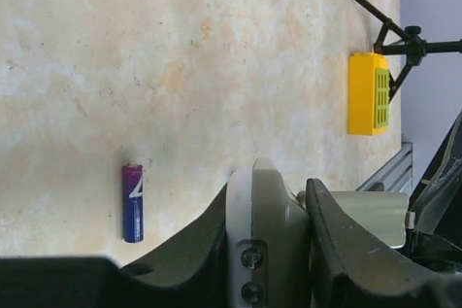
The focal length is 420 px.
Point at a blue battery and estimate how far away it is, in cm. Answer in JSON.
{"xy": [133, 171], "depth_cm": 23.0}
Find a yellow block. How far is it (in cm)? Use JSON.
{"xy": [367, 64], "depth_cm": 51.2}
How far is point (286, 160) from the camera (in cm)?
39.6
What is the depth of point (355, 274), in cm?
7.0
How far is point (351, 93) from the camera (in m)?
0.521
